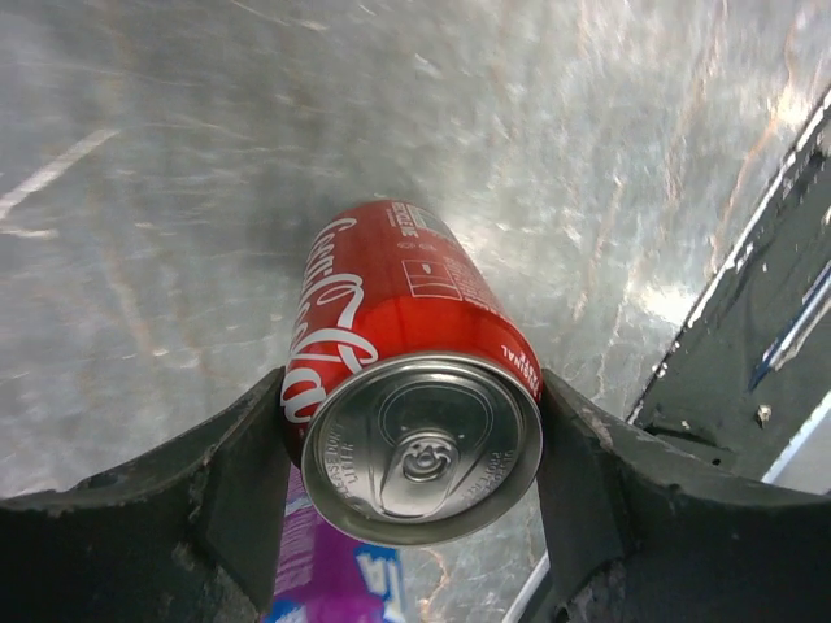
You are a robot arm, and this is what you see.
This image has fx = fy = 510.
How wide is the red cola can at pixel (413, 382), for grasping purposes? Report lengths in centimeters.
roughly 6 centimeters

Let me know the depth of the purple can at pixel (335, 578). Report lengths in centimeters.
roughly 20 centimeters

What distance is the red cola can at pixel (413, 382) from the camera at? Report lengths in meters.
roughly 0.10 meters

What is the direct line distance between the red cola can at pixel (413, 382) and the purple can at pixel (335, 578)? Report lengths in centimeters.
roughly 13 centimeters

